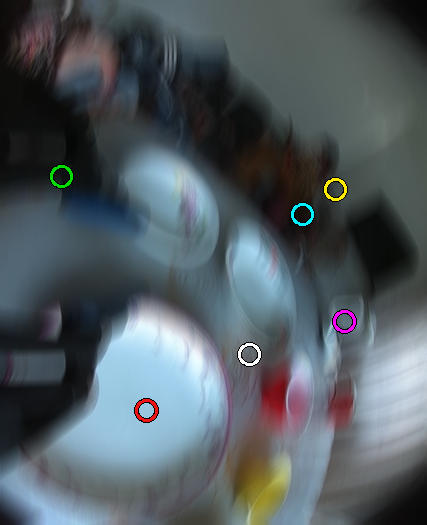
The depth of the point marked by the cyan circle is 245.6 cm.
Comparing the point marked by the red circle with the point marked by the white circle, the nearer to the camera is the point marked by the red circle.
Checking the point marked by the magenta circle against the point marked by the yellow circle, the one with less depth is the point marked by the magenta circle.
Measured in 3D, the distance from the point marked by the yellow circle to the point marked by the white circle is 312.6 cm.
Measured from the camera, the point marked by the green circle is 5.3 cm away.
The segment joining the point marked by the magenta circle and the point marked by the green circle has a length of 65.6 cm.
